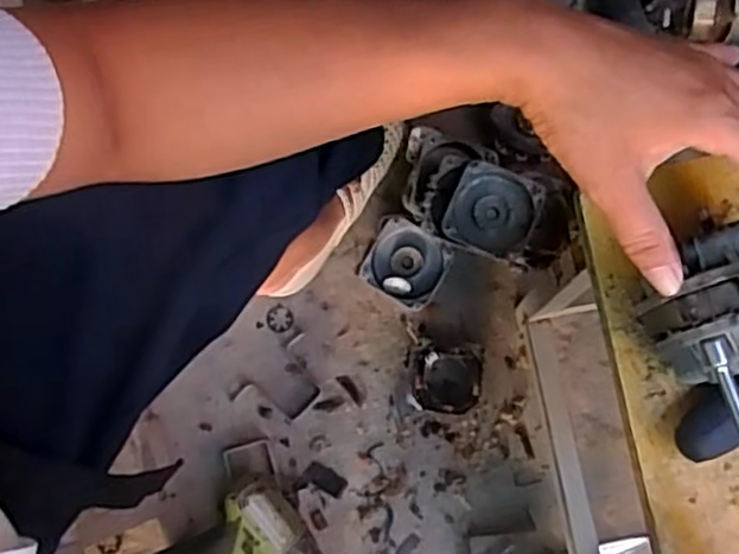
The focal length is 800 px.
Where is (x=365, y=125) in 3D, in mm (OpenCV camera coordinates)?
(-1, -72, 379)

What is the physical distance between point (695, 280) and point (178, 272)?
27.2cm

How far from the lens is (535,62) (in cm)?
33.5

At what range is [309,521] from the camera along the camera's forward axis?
2.739 ft

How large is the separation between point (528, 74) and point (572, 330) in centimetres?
56.4

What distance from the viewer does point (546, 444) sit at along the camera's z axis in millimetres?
844

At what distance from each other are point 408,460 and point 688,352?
51.2cm

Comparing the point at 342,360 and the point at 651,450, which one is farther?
the point at 342,360

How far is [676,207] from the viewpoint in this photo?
1.506 feet

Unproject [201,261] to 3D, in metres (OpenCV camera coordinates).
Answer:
(-0.095, -0.009, 0.459)

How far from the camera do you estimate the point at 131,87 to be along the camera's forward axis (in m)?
0.349

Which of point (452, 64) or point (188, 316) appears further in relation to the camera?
point (188, 316)

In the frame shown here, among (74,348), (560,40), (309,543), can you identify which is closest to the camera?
(560,40)

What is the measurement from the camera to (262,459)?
2.768 ft

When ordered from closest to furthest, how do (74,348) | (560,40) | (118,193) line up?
(560,40) → (118,193) → (74,348)

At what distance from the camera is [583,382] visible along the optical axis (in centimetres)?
86.0

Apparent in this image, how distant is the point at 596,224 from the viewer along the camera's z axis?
17.51 inches

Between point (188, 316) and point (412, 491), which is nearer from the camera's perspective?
point (188, 316)

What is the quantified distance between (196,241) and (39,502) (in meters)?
0.194

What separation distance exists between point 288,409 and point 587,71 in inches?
23.51

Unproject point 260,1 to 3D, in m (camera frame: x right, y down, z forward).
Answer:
(-0.048, -0.123, 0.357)

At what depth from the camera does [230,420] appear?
2.801 feet

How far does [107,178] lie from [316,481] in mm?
528
